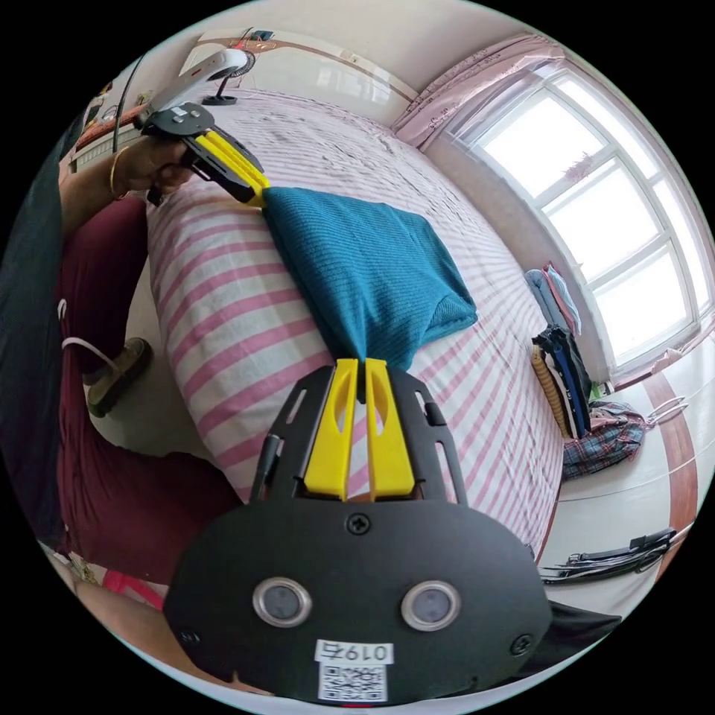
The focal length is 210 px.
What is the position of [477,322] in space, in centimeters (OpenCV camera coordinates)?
(31.5, -10.9, 51.3)

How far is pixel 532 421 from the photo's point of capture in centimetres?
49.4

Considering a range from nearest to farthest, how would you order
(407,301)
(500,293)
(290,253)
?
(290,253), (407,301), (500,293)

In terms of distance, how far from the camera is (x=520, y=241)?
1.600 m

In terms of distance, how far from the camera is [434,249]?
469 mm

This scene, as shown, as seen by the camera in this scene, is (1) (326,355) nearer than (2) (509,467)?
Yes

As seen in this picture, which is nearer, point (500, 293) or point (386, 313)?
point (386, 313)

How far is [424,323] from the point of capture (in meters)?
0.286

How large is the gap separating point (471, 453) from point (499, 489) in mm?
126

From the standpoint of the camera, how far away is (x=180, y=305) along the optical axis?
19.2 cm

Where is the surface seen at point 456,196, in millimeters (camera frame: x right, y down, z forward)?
(807, -1393, 1323)

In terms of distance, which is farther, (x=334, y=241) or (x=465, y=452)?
(x=465, y=452)

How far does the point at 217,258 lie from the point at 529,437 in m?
0.768

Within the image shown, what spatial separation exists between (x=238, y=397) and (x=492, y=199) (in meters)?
2.770

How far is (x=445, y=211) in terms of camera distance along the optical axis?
86.7 cm

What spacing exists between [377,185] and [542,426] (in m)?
1.012

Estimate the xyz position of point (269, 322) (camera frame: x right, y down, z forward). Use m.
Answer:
(-0.104, -0.046, 0.223)

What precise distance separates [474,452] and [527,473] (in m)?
0.270

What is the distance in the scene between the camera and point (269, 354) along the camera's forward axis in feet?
0.701

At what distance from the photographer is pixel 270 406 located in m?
0.199

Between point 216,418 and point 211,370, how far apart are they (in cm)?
5.1

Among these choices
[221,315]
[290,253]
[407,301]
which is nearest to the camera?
[221,315]

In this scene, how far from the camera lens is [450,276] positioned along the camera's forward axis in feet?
1.507
